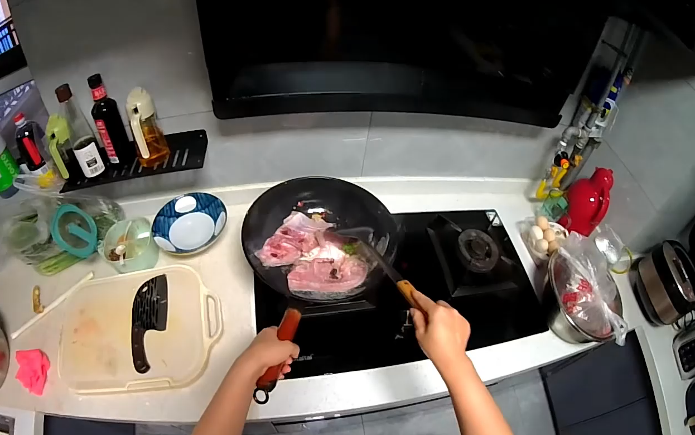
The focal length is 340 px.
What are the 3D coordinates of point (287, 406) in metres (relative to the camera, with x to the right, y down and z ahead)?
(-0.116, 0.385, 0.620)

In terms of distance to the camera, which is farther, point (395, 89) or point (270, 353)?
point (395, 89)

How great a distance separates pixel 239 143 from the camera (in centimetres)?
85.8

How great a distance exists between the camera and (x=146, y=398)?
55.7 cm

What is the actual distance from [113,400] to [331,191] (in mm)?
667

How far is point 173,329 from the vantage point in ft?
2.18

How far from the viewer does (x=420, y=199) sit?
99.3cm

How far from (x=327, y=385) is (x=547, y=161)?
0.98 m

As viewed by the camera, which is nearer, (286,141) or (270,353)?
(270,353)

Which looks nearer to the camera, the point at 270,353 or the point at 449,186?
the point at 270,353

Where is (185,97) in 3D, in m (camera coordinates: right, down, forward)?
(-0.350, -0.281, 0.674)

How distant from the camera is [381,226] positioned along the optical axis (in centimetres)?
74.7

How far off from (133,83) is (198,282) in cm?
49.0

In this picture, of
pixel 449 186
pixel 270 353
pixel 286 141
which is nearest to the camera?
pixel 270 353

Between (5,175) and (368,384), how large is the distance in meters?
1.22

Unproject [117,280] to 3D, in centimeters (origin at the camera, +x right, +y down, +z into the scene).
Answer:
(-58.0, 14.5, 72.0)

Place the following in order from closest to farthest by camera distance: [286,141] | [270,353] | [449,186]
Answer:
[270,353], [286,141], [449,186]

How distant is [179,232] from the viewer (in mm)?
808

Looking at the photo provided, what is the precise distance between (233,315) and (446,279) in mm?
538

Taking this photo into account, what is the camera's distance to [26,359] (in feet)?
1.68

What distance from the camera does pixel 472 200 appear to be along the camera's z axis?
1044 mm

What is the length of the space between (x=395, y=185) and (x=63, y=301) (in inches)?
39.00

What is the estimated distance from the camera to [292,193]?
28.70 inches
